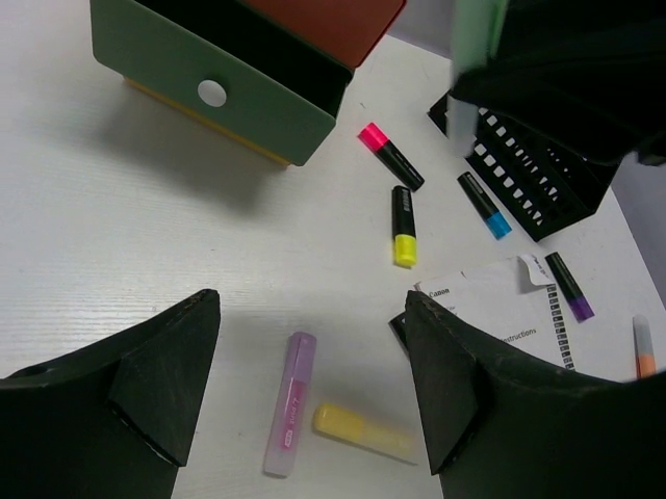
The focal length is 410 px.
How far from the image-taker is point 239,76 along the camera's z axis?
30.2 cm

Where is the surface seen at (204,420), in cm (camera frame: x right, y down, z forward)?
(-9.5, 13.2, 32.0)

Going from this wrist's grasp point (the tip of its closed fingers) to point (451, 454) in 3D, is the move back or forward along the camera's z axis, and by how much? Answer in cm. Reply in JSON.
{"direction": "back", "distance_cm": 5.5}

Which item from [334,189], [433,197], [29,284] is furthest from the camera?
[433,197]

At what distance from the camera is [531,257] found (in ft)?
1.666

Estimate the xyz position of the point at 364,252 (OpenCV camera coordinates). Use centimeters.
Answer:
(4.4, -0.2, 46.0)

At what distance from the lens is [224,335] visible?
0.353 meters

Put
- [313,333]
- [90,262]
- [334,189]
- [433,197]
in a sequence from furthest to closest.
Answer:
[433,197] > [334,189] > [313,333] > [90,262]

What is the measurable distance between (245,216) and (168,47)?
0.538 feet

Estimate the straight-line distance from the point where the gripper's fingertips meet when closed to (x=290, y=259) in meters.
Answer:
0.265

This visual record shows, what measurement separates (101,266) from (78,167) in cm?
9.4

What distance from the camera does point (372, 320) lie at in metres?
0.428

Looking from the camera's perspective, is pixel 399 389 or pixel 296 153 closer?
pixel 296 153

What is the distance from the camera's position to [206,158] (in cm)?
41.3

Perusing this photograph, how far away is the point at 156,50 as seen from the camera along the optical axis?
0.297 m

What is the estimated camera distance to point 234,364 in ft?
1.140

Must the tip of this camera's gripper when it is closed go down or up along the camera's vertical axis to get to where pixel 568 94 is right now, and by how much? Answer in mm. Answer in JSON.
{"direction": "up", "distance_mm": 82}

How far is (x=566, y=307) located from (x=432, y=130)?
325mm

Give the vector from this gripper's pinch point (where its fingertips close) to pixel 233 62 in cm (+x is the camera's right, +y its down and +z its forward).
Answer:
(-6.1, -15.4, 14.3)

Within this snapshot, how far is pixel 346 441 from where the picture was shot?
0.365m

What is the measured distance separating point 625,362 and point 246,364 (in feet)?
1.899

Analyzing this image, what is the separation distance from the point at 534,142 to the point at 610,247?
0.312 metres

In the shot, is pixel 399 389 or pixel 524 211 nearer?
pixel 399 389

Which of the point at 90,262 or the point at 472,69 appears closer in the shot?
the point at 472,69

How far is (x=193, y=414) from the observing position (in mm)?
122

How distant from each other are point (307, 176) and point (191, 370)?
0.364 m

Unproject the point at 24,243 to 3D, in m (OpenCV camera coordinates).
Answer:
(-0.232, -0.008, 0.311)
